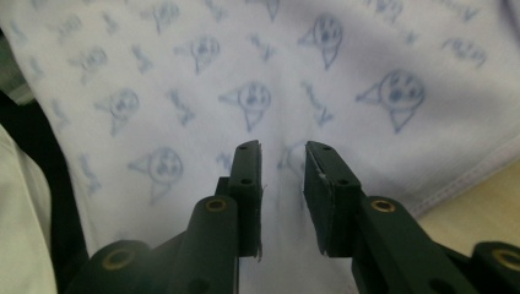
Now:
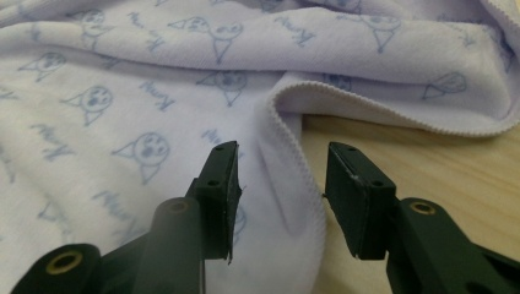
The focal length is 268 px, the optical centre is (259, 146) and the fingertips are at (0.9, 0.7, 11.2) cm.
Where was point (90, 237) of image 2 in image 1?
[374, 24]
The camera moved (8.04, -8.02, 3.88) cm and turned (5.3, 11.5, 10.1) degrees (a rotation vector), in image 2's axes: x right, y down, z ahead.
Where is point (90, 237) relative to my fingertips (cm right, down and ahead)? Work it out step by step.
In image 1: (374, 24)
Lens distortion: small
Without the rotation = (374, 24) rotated by (-5.3, -11.5, -10.1) degrees = (293, 46)
Parallax in x = 293 - 90 = 203 px
Pixels from centre = 293 - 259 = 34 px
Depth = (focal length · move right - pixels from centre · move ahead) / parallax = (268 · 8.04 - 34 · 3.88) / 203 = (2154.72 - 131.92) / 203 = 2022.8 / 203 = 10.0 cm
Right of the camera = (x - centre x) · depth / focal length = (90 - 259) · 10.0 / 268 = -6.3 cm
Down from the camera = (y - centre y) · depth / focal length = (237 - 146) · 10.0 / 268 = 3.4 cm
Offset = (right, down, depth) - fingertips = (-6.3, 3.4, 10.0) - (0.9, 0.7, 11.2) = (-7.2, 2.7, -1.2) cm
Would the fingertips close on that exact spot? no
